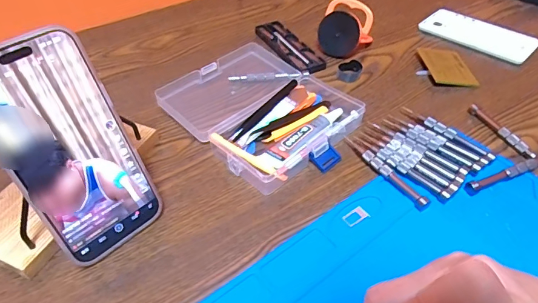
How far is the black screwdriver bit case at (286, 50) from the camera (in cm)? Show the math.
Opposite edges: (261, 24), (317, 71)
Real size: about 9.8 cm
Size in the image = sqrt((317 - 261)^2 + (71 - 24)^2) = 73 px
Focal length: about 400 px
Depth = focal length * real size / size in the image = 400 * 9.8 / 73 = 53.7 cm
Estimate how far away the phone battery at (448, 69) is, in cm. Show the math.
Opposite edges: (416, 49), (479, 85)
Real size: about 8.8 cm
Size in the image = sqrt((479 - 416)^2 + (85 - 49)^2) = 73 px
Depth = focal length * real size / size in the image = 400 * 8.8 / 73 = 48.2 cm
